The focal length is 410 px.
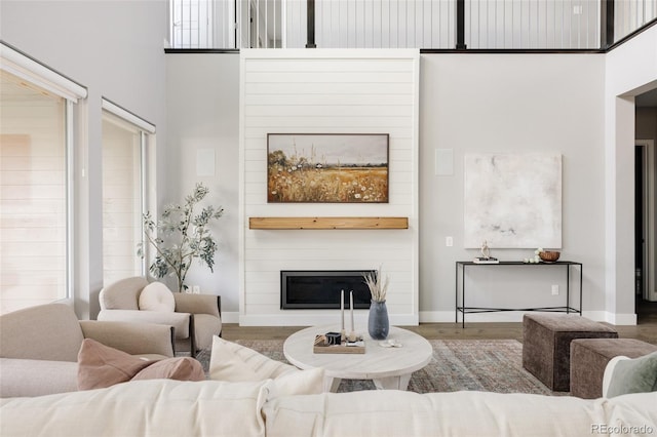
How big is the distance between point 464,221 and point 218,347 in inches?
160

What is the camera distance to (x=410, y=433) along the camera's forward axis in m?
0.89

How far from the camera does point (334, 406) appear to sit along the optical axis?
0.94 m

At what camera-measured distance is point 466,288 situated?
16.1 feet

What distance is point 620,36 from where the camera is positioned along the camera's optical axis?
16.9 ft

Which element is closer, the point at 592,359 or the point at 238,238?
the point at 592,359

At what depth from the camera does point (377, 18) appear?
5457mm

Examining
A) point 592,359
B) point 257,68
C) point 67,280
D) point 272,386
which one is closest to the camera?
point 272,386

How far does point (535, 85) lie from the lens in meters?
4.91

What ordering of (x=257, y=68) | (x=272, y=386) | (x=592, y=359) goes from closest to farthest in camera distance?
(x=272, y=386)
(x=592, y=359)
(x=257, y=68)

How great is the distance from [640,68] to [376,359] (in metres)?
4.33

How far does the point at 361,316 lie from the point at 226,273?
1699mm

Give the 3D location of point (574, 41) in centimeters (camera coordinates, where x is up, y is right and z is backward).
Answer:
(241, 334, -552)

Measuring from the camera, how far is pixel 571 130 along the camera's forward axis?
493 cm

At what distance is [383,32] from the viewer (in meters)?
5.45

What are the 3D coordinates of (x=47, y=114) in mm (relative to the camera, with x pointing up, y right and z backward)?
(753, -2029, -2936)

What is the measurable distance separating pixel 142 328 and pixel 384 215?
300cm

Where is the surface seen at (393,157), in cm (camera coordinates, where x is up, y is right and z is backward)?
(72, 77, -481)

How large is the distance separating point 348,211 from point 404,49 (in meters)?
2.02

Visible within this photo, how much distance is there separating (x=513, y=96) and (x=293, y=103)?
2660mm

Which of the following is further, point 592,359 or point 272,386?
point 592,359

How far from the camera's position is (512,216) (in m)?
4.90

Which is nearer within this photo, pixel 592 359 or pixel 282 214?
pixel 592 359
